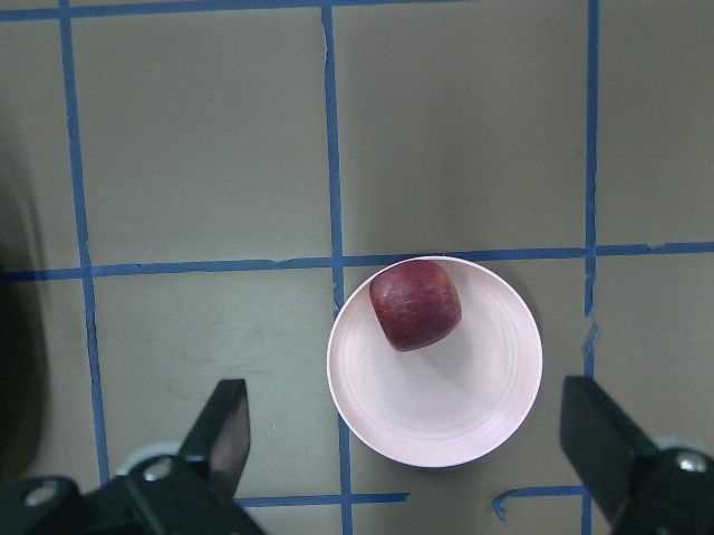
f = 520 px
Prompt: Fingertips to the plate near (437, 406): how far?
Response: 36.4 cm

